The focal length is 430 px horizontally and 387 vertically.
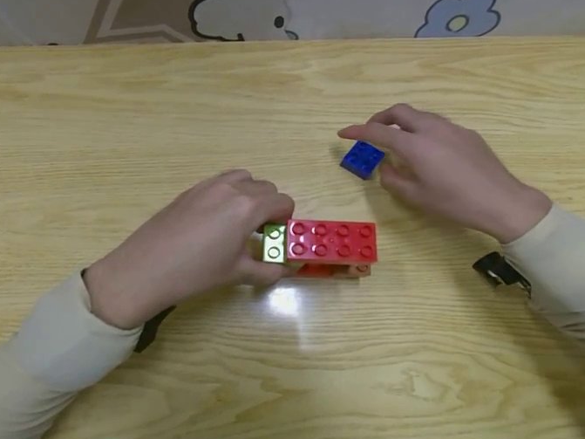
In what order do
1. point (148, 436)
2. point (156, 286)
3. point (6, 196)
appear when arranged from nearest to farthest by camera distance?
point (156, 286) < point (148, 436) < point (6, 196)

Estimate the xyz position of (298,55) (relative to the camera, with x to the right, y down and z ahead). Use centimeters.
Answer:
(0.7, -21.1, 48.7)

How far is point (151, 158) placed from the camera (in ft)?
1.423

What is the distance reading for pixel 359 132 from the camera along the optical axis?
391 mm

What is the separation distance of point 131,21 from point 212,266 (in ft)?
1.132

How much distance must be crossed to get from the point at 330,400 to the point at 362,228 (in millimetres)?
181

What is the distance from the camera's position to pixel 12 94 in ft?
1.442

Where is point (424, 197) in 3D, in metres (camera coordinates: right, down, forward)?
(0.105, -0.020, 0.351)

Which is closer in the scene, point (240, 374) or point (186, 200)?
point (186, 200)

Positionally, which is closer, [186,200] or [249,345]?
[186,200]

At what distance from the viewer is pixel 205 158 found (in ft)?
1.440

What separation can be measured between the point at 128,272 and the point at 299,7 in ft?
1.201

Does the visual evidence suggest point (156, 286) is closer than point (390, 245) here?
Yes

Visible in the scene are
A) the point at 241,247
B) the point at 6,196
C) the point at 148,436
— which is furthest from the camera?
the point at 6,196

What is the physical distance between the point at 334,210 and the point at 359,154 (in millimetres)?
67

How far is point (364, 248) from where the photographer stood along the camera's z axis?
12.26 inches

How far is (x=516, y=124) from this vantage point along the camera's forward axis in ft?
1.581

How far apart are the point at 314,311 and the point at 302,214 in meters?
0.106

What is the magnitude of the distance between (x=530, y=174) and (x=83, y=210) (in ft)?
1.507

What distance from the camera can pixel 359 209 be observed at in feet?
1.444

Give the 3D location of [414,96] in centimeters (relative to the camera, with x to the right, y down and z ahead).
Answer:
(13.7, -15.4, 48.4)

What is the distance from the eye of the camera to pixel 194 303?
0.394 meters

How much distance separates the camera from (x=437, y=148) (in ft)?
1.121
